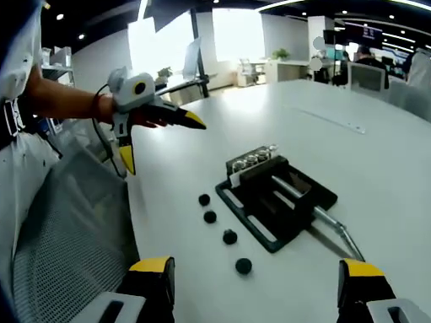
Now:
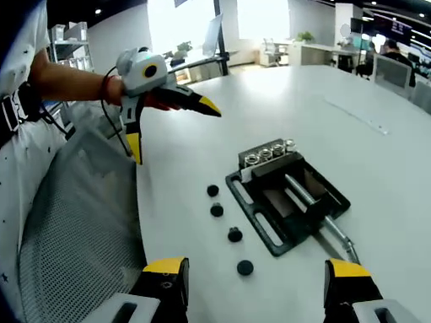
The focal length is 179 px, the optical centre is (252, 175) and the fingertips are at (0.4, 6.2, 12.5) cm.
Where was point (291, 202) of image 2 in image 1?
[280, 202]
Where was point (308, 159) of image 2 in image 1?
[291, 164]
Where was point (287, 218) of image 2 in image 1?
[278, 215]
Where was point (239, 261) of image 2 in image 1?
[237, 260]
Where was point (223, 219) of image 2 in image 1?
[217, 224]
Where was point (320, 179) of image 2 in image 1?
[306, 178]
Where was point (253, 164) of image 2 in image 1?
[240, 169]
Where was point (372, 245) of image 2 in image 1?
[365, 231]
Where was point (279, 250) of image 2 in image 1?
[275, 247]
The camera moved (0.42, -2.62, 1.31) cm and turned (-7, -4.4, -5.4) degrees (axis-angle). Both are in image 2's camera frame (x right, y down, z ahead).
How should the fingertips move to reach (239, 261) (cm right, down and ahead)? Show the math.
Match in image 1: (237, 260)
Lens distortion: small
Without the rotation = (237, 260) rotated by (7, 4.4, 5.4) degrees = (245, 233)
Parallax in y = 233 - 261 = -28 px
Pixels from centre = 233 - 175 = 58 px
Depth = (focal length * move down - pixels from centre * move ahead) / parallax = (179 * (-2.62) - 58 * 1.31) / (-28) = (-468.98 - 75.98) / (-28) = -544.96 / (-28) = 19.5 cm
Right of the camera ~ -1.4 cm
Down from the camera ~ 10.2 cm
Offset = (right, down, depth) - fingertips = (-1.4, 10.2, 19.5) - (0.4, 6.2, 12.5) = (-1.8, 4.0, 7.0) cm
Between the fingers? no
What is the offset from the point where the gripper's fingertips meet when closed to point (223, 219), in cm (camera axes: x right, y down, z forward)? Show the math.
Match in image 1: (217, 224)
Lens distortion: small
Without the rotation = (217, 224) rotated by (7, 4.4, 5.4) degrees = (228, 198)
Parallax in y = 198 - 219 = -21 px
Pixels from centre = 198 - 175 = 23 px
Depth = (focal length * move down - pixels from centre * move ahead) / parallax = (179 * (-2.62) - 23 * 1.31) / (-21) = (-468.98 - 30.13) / (-21) = -499.11 / (-21) = 23.8 cm
Right of the camera ~ -3.9 cm
Down from the camera ~ 6.1 cm
Offset = (right, down, depth) - fingertips = (-3.9, 6.1, 23.8) - (0.4, 6.2, 12.5) = (-4.3, -0.1, 11.3) cm
Between the fingers? no
